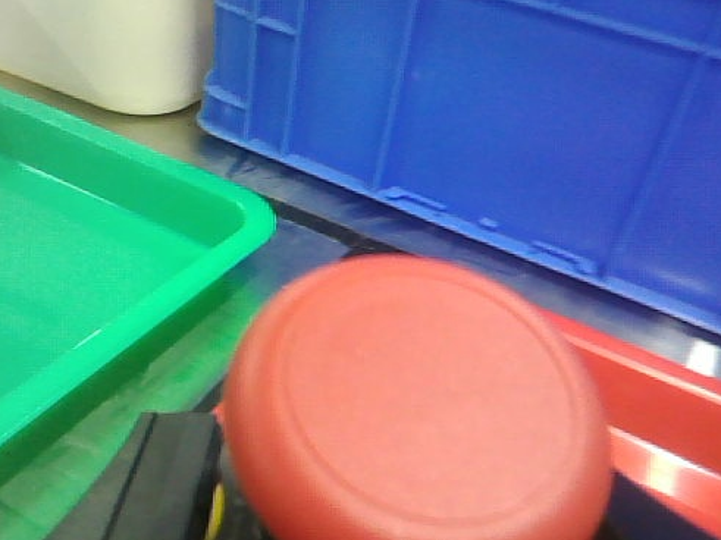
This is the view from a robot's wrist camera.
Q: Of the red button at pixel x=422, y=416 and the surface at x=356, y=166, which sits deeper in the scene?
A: The farther one is the surface at x=356, y=166.
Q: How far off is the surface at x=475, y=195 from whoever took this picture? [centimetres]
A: I'd estimate 39.7cm.
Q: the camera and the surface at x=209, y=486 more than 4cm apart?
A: Yes.
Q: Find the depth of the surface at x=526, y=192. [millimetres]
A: Looks like 381mm.
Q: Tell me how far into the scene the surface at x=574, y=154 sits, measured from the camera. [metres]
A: That's 0.359m.
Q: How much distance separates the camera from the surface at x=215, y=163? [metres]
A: Somewhere near 0.437m.
